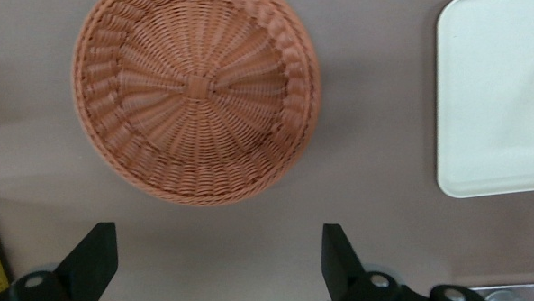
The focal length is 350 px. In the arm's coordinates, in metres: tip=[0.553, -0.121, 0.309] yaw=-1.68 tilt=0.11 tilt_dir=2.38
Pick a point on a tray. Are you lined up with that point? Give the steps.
Tray: pixel (489, 94)
Spot straight below the gripper: (253, 99)
Offset right in the image ≈ 0.298 m
Offset up in the image ≈ 0.005 m
Image right, in the arm's axes = (cos(yaw), sin(yaw)) = (cos(-1.68), sin(-1.68)) = (-0.109, -0.994)
Image up, in the arm's axes = (-sin(yaw), cos(yaw)) = (0.994, -0.109)
Move = offset right × image right + offset up × image up = 0.298 × (-0.109, -0.994) + 0.005 × (0.994, -0.109) = (-0.028, -0.297) m
New position = tip + move = (0.553, -0.121) + (-0.028, -0.297) = (0.525, -0.418) m
Distance to move = √((-0.028)² + (-0.297)²) = 0.298 m
Lined up (within 0.02 m)? 0.298 ≥ 0.02, so no
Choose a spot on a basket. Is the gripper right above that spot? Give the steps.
Basket: pixel (196, 79)
Spot straight below the gripper: (253, 99)
Offset right in the image ≈ -0.071 m
Offset up in the image ≈ 0.025 m
Image right, in the arm's axes = (cos(yaw), sin(yaw)) = (cos(-1.68), sin(-1.68)) = (-0.109, -0.994)
Image up, in the arm's axes = (-sin(yaw), cos(yaw)) = (0.994, -0.109)
Move = offset right × image right + offset up × image up = -0.071 × (-0.109, -0.994) + 0.025 × (0.994, -0.109) = (0.033, 0.068) m
New position = tip + move = (0.553, -0.121) + (0.033, 0.068) = (0.586, -0.053) m
Distance to move = √(0.033² + 0.068²) = 0.076 m
Lined up (within 0.02 m)? 0.076 ≥ 0.02, so no
